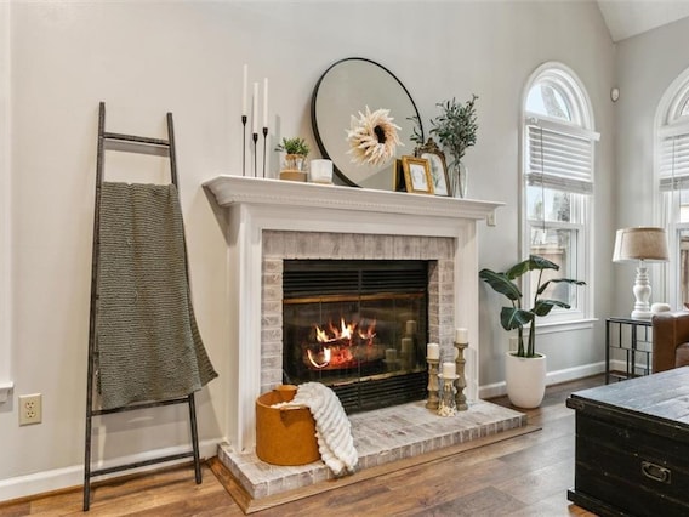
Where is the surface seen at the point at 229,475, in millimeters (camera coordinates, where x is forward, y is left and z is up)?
(2269, 536, -1013)

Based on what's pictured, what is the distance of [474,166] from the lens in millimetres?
3496

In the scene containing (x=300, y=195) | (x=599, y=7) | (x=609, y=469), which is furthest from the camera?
(x=599, y=7)

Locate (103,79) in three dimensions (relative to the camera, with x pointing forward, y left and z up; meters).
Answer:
(2.22, 1.10, 0.82)

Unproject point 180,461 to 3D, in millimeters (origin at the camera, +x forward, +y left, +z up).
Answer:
(2381, 808, -998)

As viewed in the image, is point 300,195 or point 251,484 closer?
point 251,484

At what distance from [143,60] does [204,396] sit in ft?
5.47

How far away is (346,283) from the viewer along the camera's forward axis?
9.41ft

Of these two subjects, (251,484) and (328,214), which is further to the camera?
(328,214)

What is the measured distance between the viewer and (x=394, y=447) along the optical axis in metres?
2.42

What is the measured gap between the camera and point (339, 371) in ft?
9.46

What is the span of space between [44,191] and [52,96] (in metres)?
0.42

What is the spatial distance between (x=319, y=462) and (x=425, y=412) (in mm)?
907

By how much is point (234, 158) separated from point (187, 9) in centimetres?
76

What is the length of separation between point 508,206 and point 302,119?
1795 mm

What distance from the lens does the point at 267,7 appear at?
2628mm

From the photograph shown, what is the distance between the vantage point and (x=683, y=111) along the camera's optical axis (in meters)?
4.18

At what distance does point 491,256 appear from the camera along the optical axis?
11.7 ft

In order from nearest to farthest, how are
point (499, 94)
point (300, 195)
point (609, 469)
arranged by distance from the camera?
point (609, 469), point (300, 195), point (499, 94)

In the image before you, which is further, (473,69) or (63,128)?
(473,69)

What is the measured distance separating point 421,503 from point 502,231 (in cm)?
220

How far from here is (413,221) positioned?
2.96 meters

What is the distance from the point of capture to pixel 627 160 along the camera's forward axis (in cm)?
443
